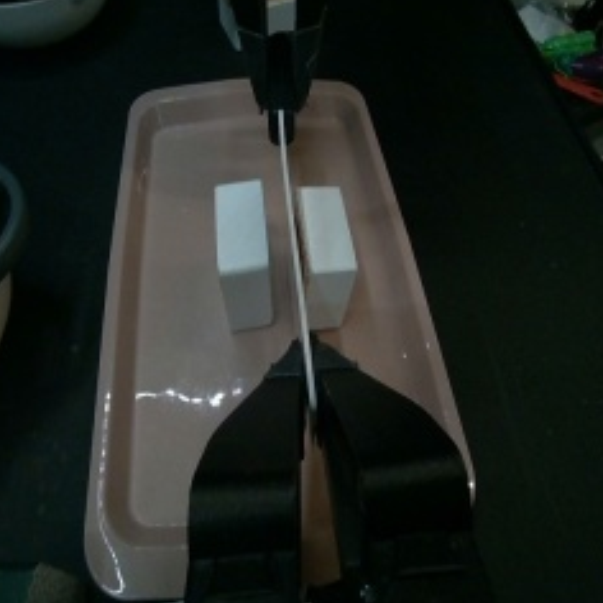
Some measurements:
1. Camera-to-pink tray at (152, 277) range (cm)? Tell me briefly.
Close to 20.4 centimeters.
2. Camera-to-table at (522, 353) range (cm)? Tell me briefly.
Close to 20.2 centimeters.
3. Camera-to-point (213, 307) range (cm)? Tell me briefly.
Close to 19.8 centimeters.
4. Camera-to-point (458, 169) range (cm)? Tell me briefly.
Close to 26.0 centimeters.
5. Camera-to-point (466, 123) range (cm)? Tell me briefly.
Close to 28.3 centimeters.
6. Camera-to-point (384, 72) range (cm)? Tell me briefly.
Close to 30.2 centimeters.
